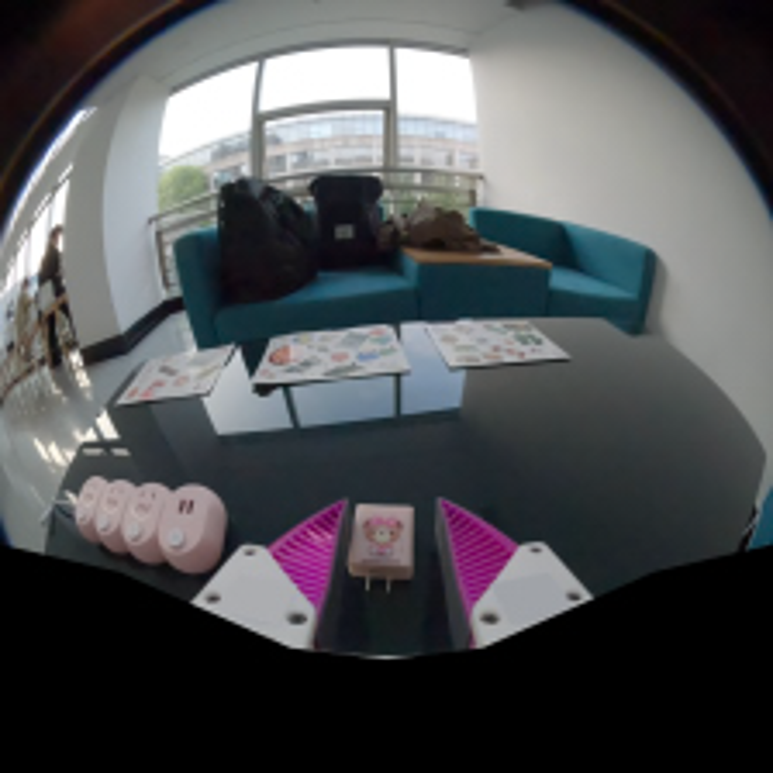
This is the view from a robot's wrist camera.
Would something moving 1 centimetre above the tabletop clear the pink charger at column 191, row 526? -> No.
